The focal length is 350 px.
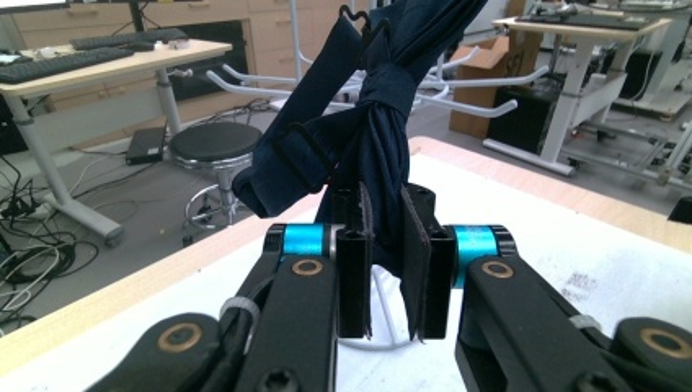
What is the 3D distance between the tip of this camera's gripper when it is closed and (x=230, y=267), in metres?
0.302

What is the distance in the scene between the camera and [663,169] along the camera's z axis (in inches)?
66.25

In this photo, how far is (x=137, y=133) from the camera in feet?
7.150

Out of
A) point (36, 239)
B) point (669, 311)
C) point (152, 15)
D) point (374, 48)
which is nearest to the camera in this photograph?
point (374, 48)

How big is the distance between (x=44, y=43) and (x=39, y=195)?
82.6cm

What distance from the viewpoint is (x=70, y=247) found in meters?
1.341

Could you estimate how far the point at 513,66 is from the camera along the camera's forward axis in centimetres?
214.3

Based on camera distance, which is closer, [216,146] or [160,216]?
[216,146]

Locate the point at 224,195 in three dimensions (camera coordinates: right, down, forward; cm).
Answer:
(-45.7, 0.2, 134.5)

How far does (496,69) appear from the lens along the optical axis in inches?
81.15

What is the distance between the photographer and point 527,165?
2.028 meters

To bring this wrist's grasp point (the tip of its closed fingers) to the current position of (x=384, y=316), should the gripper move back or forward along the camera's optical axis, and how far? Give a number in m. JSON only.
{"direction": "forward", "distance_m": 0.207}

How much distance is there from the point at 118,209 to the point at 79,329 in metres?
1.461

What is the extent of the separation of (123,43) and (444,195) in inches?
59.11

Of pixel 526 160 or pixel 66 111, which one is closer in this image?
pixel 66 111

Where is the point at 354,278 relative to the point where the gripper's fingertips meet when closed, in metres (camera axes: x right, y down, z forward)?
(-0.008, 0.012, -0.035)

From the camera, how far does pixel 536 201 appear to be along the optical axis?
484 millimetres

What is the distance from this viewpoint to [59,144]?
4.713 feet

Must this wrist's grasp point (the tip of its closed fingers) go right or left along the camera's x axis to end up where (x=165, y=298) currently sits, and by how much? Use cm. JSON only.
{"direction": "left", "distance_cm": 18.3}

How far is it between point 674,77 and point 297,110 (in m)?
4.143

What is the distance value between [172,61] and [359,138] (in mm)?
1428

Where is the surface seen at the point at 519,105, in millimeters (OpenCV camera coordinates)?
(1004, -512, 2014)

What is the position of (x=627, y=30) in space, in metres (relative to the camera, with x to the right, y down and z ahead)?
(1.224, -0.711, 1.516)

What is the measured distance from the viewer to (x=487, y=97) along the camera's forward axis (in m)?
2.150

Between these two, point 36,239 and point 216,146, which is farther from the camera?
point 36,239

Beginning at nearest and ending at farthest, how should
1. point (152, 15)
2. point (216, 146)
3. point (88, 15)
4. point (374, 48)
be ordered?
1. point (374, 48)
2. point (216, 146)
3. point (88, 15)
4. point (152, 15)

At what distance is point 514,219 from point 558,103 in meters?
1.725
